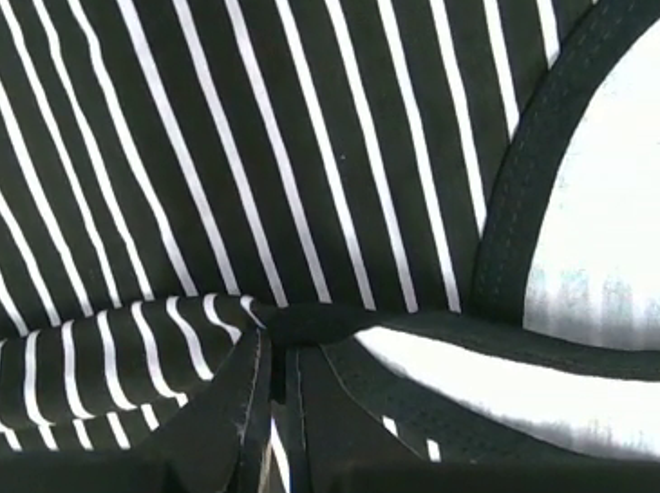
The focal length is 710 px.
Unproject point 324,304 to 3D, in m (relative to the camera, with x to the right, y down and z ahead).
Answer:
(-0.001, 0.013, 0.163)

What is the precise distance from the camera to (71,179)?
15.3cm

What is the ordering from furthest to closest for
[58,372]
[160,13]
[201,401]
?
[58,372]
[160,13]
[201,401]

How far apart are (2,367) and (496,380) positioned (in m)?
0.12

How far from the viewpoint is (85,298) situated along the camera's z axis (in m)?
0.17

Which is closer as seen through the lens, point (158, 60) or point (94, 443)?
point (158, 60)

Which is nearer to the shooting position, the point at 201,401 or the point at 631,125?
the point at 201,401

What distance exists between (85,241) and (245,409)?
81mm

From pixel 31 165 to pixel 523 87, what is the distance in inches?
4.13

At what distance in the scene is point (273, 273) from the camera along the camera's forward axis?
0.16 m

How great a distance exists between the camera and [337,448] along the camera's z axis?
0.270 feet

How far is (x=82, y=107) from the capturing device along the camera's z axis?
14.5cm

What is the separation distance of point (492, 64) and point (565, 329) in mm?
65

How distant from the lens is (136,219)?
157mm

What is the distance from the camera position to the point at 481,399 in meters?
0.17

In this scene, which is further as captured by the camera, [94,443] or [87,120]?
[94,443]

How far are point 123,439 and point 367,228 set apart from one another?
0.08m

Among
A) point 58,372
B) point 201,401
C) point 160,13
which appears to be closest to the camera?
point 201,401

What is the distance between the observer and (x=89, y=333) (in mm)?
165

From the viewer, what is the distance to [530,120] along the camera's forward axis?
0.15 m

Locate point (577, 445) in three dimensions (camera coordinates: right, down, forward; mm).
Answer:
(60, 49, 175)

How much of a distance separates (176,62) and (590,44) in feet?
0.27

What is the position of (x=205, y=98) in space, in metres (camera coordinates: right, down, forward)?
(-0.026, -0.030, 0.145)
